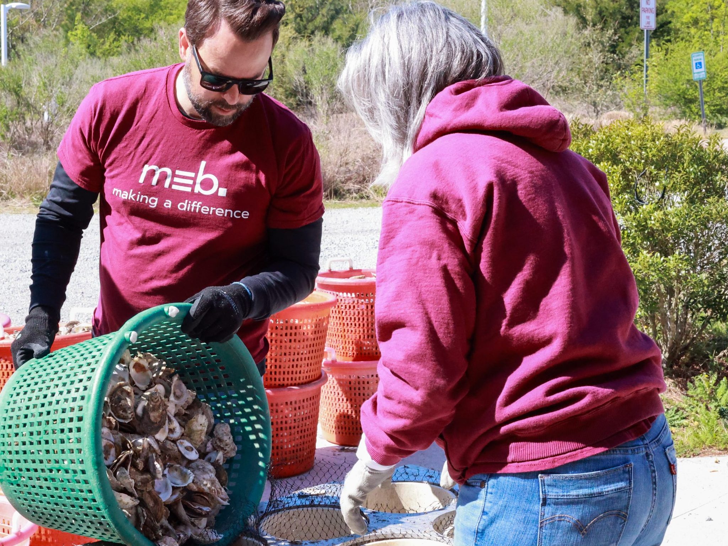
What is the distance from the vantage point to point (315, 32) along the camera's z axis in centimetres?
3539

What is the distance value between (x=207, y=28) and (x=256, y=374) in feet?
3.35

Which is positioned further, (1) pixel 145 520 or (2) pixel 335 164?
(2) pixel 335 164

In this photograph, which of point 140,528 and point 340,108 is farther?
point 340,108

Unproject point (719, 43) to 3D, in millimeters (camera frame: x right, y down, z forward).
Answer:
(13938, -8993, 31363)

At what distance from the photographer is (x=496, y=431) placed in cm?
158

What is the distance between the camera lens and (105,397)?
2.03m

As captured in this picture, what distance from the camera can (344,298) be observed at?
14.3ft

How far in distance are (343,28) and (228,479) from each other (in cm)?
3582

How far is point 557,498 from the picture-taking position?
1556 mm

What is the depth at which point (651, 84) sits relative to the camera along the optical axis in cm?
2912

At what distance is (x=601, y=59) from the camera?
106ft

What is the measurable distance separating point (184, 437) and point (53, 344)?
3.25 feet

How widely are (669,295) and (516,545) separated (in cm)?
366

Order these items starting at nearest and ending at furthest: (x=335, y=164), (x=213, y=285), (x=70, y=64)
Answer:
(x=213, y=285) < (x=335, y=164) < (x=70, y=64)

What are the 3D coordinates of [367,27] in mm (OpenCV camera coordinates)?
(9, -580, 1882)

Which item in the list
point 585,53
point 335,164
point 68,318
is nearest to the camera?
point 68,318

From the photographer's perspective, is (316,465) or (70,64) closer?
(316,465)

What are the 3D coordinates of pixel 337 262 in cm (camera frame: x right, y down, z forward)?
(-31, -12, 946)

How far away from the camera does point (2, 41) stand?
72.0 ft

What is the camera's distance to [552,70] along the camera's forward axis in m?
27.0

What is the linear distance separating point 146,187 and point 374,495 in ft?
6.02

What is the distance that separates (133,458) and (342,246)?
27.0 ft
